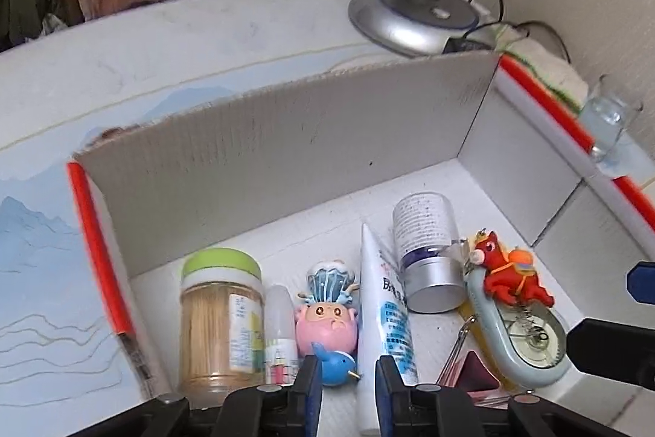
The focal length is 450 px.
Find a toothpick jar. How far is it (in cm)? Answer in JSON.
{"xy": [219, 315], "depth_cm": 21.8}
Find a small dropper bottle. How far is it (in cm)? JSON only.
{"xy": [279, 333], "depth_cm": 23.7}
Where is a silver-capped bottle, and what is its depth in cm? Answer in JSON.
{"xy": [427, 249], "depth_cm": 26.9}
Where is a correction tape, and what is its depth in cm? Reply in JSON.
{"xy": [526, 339], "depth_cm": 23.7}
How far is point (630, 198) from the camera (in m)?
0.239
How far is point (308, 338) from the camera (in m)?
0.238
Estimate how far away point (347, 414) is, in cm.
24.5
